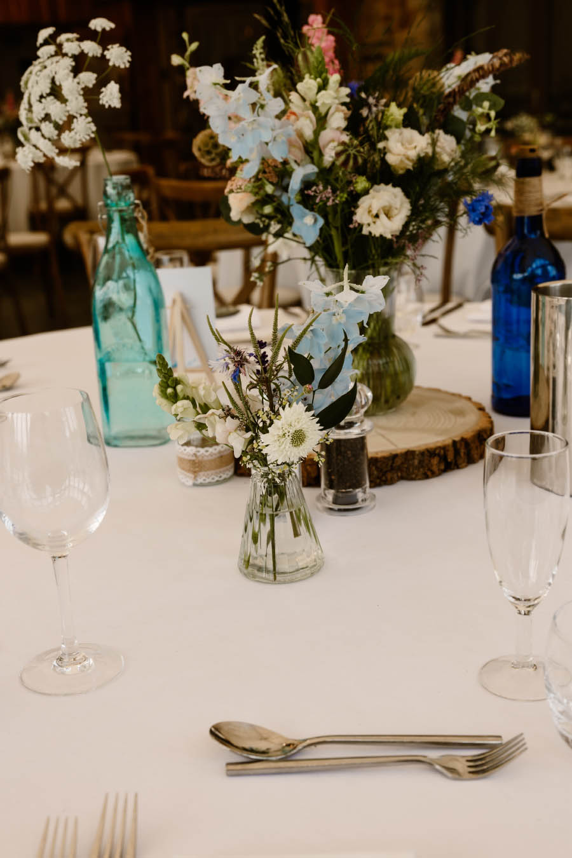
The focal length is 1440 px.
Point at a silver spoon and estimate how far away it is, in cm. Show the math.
Pixel: (286, 747)
Endpoints: (211, 736), (500, 742)
Span in the image = sqrt((500 - 211)^2 + (742 - 736)^2) = 289 px
Real span: about 19.1 cm
Depth = focal length * real span / span in the image = 1440 * 19.1 / 289 = 95.2 cm
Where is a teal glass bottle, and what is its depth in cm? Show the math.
Pixel: (128, 328)
Endpoints: (120, 176), (133, 446)
Span in the image = sqrt((133 - 120)^2 + (446 - 176)^2) = 270 px
Real span: about 27.0 cm
Depth = focal length * real span / span in the image = 1440 * 27.0 / 270 = 144.0 cm
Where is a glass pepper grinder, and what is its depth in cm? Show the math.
Pixel: (348, 463)
Endpoints: (341, 513), (360, 384)
Span in the image = sqrt((360 - 341)^2 + (513 - 384)^2) = 130 px
Real span: about 11.4 cm
Depth = focal length * real span / span in the image = 1440 * 11.4 / 130 = 126.3 cm
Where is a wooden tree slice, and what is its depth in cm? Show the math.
Pixel: (422, 438)
Endpoints: (302, 480), (489, 414)
Span in the image = sqrt((489 - 302)^2 + (480 - 414)^2) = 198 px
Real span: about 18.8 cm
Depth = focal length * real span / span in the image = 1440 * 18.8 / 198 = 136.7 cm
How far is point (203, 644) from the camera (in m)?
1.068
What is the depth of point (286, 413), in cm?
106.4
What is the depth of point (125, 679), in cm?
103.4
